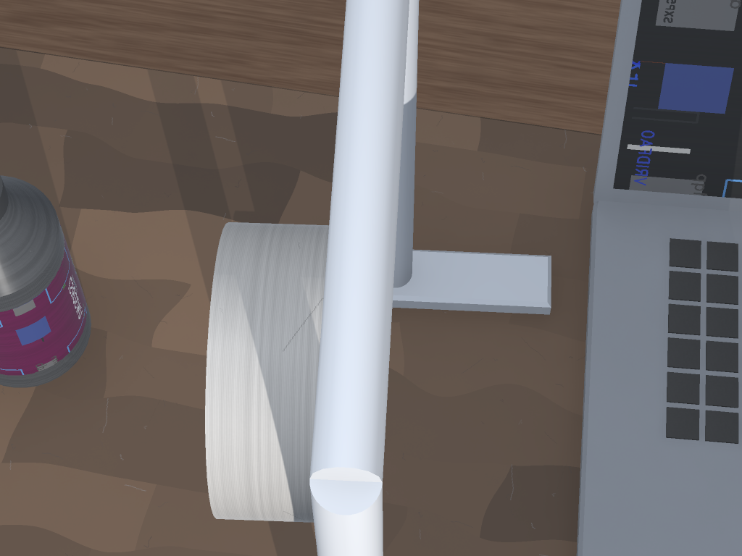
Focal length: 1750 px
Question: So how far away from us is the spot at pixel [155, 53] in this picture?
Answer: 1.762 meters

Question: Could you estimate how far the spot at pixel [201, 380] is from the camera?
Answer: 0.882 meters

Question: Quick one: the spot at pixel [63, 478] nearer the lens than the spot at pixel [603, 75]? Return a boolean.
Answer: true

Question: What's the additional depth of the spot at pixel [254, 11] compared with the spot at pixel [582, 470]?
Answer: 0.939 meters

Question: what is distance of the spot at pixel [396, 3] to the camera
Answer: 0.485 meters

